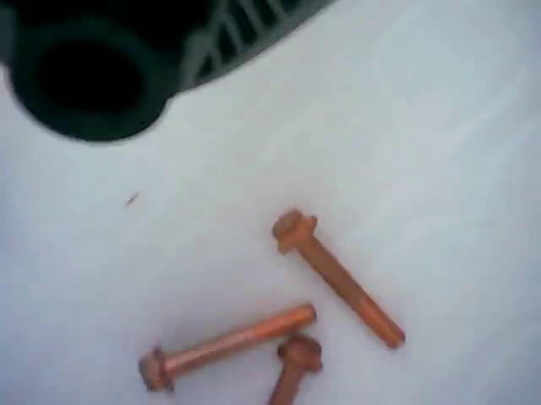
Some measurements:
[request] I'd like the distance from the camera to the spot at (62,390).
A) 0.297 m B) 0.586 m C) 1.155 m D) 0.151 m
[reply] A) 0.297 m
[request] Estimate the camera's range to the spot at (14,378).
A) 0.628 m B) 0.296 m
[reply] B) 0.296 m
[request] The spot at (32,357) is how far from the camera?
A) 0.505 m B) 0.302 m
[reply] B) 0.302 m
[request] Distance between the spot at (65,375) and the spot at (32,357) please
A) 0.018 m B) 0.030 m C) 0.051 m
[reply] B) 0.030 m
[request] How far is the spot at (201,334) from me, looking through this camera?
A) 0.320 m B) 0.183 m C) 0.561 m
[reply] A) 0.320 m
[request] how far apart the spot at (14,378) and the spot at (329,357)
A) 0.085 m B) 0.174 m C) 0.249 m D) 0.122 m
[reply] C) 0.249 m
[request] Q: distance between the spot at (19,360) and the spot at (62,390)?
A) 0.024 m B) 0.073 m C) 0.042 m D) 0.014 m
[reply] C) 0.042 m
